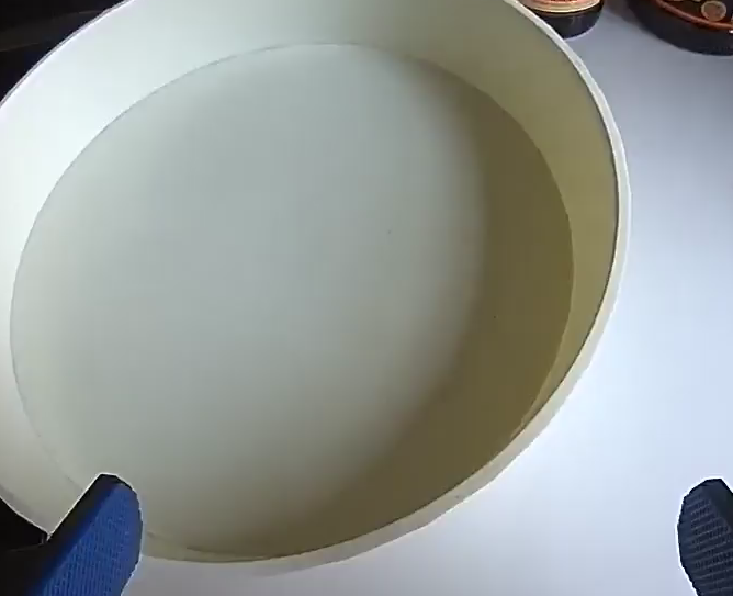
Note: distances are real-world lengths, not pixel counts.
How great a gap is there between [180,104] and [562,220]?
0.676 ft

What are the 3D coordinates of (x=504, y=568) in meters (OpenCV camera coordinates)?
(0.052, 0.104, 0.242)

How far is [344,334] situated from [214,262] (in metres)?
0.069

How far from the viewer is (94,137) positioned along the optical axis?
33.8cm

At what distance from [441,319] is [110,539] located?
0.187 meters

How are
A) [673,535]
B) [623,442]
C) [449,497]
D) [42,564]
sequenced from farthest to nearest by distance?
[623,442], [673,535], [449,497], [42,564]

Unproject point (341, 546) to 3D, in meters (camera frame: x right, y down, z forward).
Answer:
(-0.007, 0.068, 0.177)

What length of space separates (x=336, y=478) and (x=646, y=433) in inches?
5.07

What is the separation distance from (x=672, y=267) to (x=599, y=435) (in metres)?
0.091

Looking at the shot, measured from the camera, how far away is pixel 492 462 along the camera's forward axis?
18.3 centimetres

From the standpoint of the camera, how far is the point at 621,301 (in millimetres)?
288

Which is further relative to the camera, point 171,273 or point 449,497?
point 171,273

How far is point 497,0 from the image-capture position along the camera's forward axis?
0.275 m

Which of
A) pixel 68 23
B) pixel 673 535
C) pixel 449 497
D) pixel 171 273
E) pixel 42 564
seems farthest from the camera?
pixel 68 23

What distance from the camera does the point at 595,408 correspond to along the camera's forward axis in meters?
0.267

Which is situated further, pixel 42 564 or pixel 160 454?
pixel 160 454

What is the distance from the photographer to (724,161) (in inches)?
12.48

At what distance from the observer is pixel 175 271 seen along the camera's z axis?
29.2cm

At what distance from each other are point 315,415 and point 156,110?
0.636ft

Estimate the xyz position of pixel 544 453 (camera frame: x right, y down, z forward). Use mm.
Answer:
(72, 63, 261)

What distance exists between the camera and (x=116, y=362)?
10.80 inches

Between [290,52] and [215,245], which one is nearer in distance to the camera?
[215,245]

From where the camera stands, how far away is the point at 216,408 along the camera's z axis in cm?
26.0
